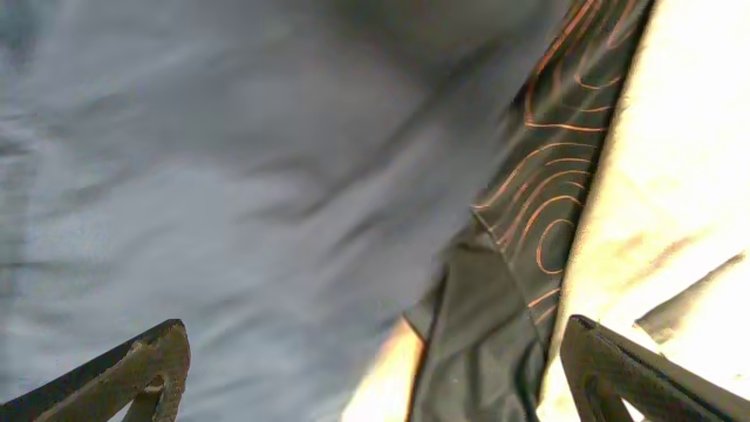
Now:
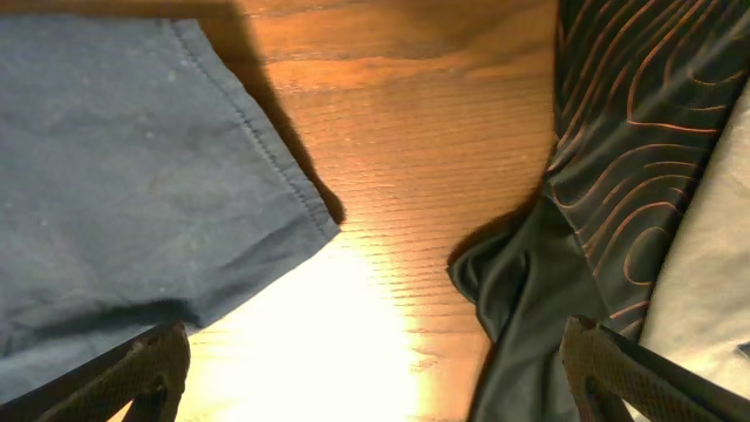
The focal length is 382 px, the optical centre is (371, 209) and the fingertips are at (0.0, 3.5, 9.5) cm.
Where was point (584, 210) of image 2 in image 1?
[495, 208]
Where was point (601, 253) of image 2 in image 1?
[515, 247]
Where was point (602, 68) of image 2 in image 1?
[501, 80]
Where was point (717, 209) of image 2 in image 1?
[609, 199]
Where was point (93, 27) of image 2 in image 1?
out of view
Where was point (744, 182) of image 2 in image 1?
[628, 174]
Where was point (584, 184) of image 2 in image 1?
[494, 185]
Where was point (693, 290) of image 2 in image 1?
[595, 274]
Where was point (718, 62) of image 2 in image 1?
[600, 68]
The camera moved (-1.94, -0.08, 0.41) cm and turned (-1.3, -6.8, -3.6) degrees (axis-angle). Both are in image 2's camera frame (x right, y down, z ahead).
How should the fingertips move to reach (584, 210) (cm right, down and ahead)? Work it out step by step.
In image 1: (495, 208)
Lens distortion: small
With the camera's turn undone = (495, 208) rotated by (1.3, 6.8, 3.6) degrees = (547, 209)
Parallax in x = 547 - 584 = -37 px
Pixels from centre = 547 - 371 = 176 px
Depth = (focal length * move right - pixels from centre * move ahead) / parallax = (382 * (-1.94) - 176 * 0.41) / (-37) = (-741.08 - 72.16) / (-37) = -813.24 / (-37) = 22.0 cm
Right of the camera = (x - centre x) * depth / focal length = (584 - 371) * 22.0 / 382 = 12.3 cm
Down from the camera = (y - centre y) * depth / focal length = (210 - 209) * 22.0 / 382 = 0.1 cm
From the fingertips = (right, down, depth) - fingertips = (12.3, 0.1, 22.0) - (0.0, 3.5, 9.5) = (12.3, -3.4, 12.5) cm
Between the fingers? no
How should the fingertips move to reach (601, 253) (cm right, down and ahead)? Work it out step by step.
In image 1: (515, 247)
Lens distortion: small
With the camera's turn undone = (515, 247) rotated by (1.3, 6.8, 3.6) degrees = (566, 251)
Parallax in x = 566 - 601 = -35 px
Pixels from centre = 566 - 371 = 195 px
Depth = (focal length * move right - pixels from centre * move ahead) / parallax = (382 * (-1.94) - 195 * 0.41) / (-35) = (-741.08 - 79.95) / (-35) = -821.03 / (-35) = 23.5 cm
Right of the camera ≈ 14.3 cm
Down from the camera ≈ 2.8 cm
From the fingertips = (right, down, depth) - fingertips = (14.3, 2.8, 23.5) - (0.0, 3.5, 9.5) = (14.3, -0.7, 14.0) cm
Between the fingers? no
